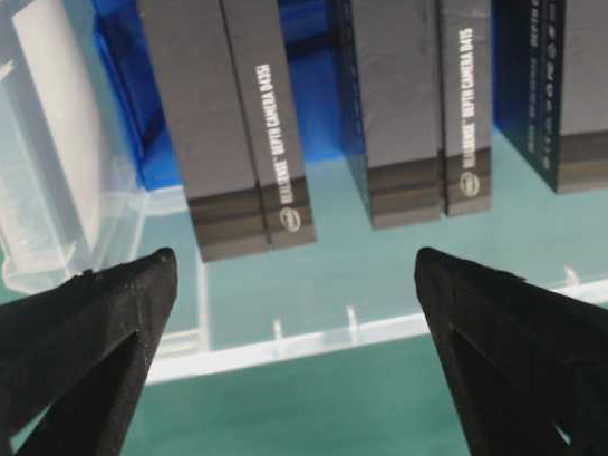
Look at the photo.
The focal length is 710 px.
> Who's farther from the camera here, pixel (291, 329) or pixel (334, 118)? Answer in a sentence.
It's pixel (334, 118).
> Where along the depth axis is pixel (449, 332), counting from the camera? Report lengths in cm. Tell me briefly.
Looks like 14.4 centimeters.
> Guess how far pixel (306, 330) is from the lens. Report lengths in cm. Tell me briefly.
About 28.5 centimeters.
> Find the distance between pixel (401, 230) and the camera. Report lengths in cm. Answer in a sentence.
The camera is 33.8 centimeters from pixel (401, 230).
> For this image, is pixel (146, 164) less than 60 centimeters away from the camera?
yep
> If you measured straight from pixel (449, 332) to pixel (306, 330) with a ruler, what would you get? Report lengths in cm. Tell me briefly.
About 14.5 centimeters apart.
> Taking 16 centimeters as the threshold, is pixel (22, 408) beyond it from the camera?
nope
